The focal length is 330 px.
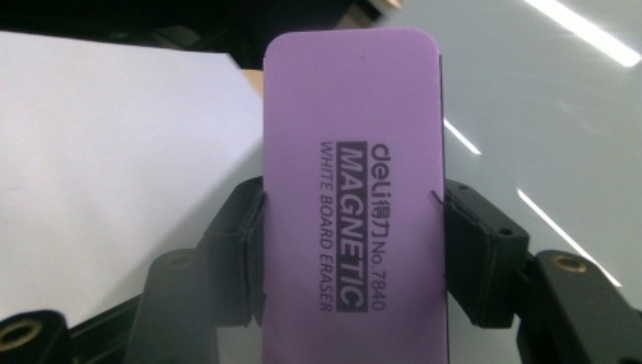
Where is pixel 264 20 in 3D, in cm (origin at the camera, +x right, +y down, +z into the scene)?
(-25.5, -73.0, 148.8)

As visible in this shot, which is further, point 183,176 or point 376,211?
point 183,176

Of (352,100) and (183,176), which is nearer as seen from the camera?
(352,100)

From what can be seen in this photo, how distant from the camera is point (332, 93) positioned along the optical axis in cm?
8.6

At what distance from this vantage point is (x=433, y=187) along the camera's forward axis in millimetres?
84

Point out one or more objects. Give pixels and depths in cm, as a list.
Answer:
- purple rectangular foam whiteboard eraser (352,188): 8.6 cm

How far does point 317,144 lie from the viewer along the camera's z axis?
8.6 cm

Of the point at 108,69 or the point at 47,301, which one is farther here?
the point at 108,69

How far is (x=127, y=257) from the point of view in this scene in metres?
0.237

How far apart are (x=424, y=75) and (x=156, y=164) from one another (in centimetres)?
28.3

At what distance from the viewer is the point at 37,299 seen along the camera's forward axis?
0.632 feet

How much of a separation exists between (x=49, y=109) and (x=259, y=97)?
0.813 feet

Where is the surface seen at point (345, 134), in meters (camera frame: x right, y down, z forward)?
(0.007, -0.012, 0.086)

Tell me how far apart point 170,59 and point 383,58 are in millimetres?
406

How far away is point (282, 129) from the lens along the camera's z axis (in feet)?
0.285

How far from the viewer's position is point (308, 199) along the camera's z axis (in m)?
0.086

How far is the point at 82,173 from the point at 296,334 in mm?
253

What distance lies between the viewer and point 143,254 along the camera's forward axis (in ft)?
0.804
